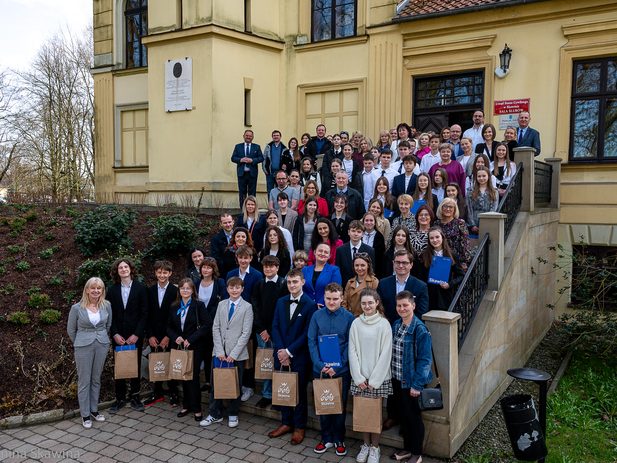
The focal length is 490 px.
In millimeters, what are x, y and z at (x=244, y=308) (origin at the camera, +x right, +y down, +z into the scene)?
(-779, 931, 5969)

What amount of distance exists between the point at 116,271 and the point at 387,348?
367cm

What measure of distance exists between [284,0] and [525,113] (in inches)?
338

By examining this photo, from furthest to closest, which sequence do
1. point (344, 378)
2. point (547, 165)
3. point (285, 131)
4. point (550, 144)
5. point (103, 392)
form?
1. point (285, 131)
2. point (550, 144)
3. point (547, 165)
4. point (103, 392)
5. point (344, 378)

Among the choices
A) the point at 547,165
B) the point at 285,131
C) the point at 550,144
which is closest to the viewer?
the point at 547,165

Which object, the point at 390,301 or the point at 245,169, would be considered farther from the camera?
the point at 245,169

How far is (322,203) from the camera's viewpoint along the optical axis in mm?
7771

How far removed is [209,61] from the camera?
43.3ft

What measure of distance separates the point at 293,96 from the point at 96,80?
723 cm

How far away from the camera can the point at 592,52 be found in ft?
36.0

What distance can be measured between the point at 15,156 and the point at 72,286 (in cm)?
2593

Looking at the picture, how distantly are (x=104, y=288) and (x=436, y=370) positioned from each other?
4.26 meters

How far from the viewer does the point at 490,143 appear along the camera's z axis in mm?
8837

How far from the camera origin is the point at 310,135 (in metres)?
13.7

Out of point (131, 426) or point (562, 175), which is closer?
point (131, 426)

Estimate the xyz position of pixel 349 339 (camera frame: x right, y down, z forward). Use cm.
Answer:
(44, 113, 515)

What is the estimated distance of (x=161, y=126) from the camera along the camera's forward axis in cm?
1402

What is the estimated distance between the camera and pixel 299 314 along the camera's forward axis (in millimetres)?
5643

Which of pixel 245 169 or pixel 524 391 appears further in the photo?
pixel 245 169

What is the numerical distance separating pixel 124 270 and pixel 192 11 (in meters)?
9.52

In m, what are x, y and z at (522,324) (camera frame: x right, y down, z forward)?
(3.57, 1.55, 8.10)

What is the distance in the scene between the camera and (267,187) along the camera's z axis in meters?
12.1

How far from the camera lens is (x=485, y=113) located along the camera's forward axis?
40.5 feet
